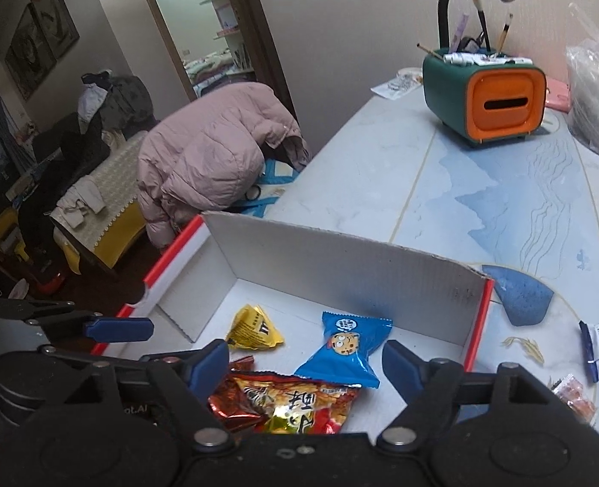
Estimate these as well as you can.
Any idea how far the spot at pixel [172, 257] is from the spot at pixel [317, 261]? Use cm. Roughly 14.1 centimetres.
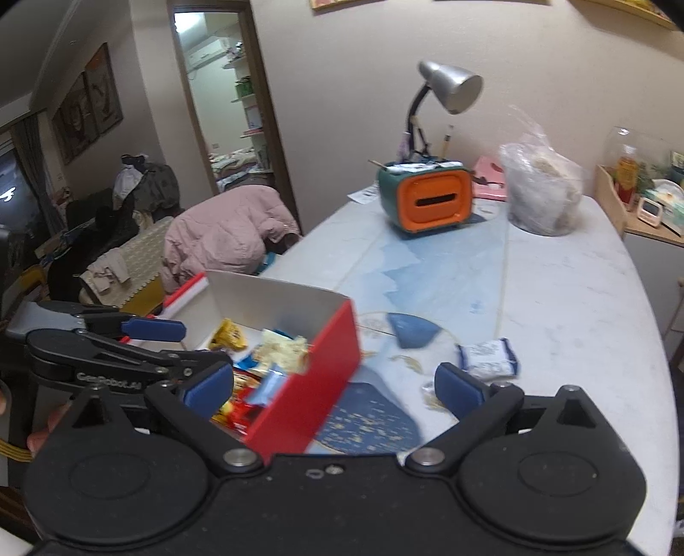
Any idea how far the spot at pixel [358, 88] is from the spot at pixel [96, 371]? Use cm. Roughly 119.9 centimetres.
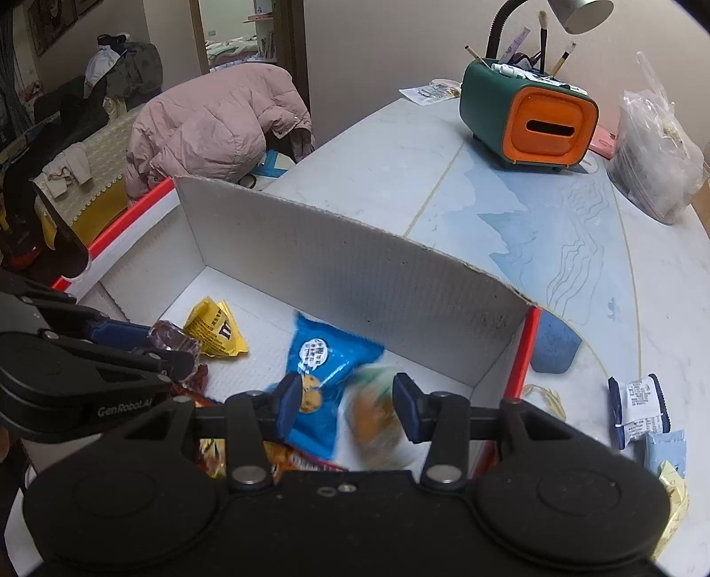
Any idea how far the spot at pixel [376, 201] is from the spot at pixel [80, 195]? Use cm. Roughly 151.4 centimetres.
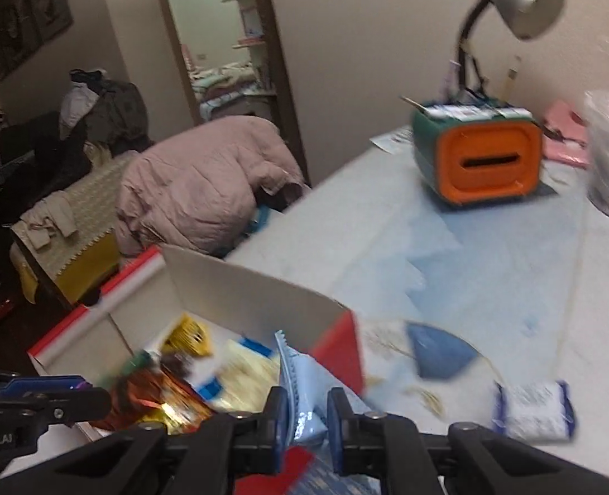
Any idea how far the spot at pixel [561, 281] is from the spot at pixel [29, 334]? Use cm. Roughly 221.4 centimetres.
